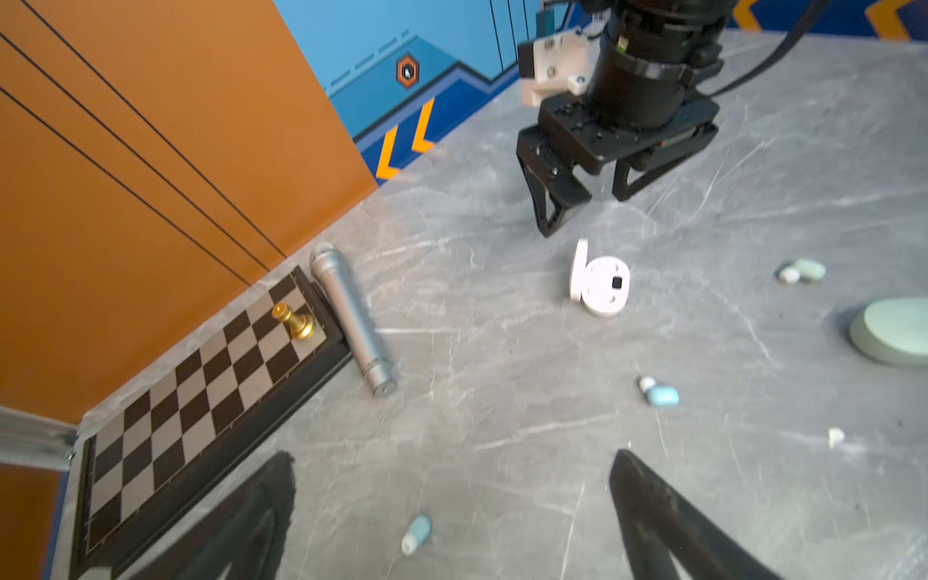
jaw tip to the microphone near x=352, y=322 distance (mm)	303
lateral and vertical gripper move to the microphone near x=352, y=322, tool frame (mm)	left 112; down 117
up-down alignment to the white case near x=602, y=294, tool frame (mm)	down 56
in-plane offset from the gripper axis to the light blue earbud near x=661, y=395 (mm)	right 165; down 98
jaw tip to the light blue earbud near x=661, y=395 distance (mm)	230
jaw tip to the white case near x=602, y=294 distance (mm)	255
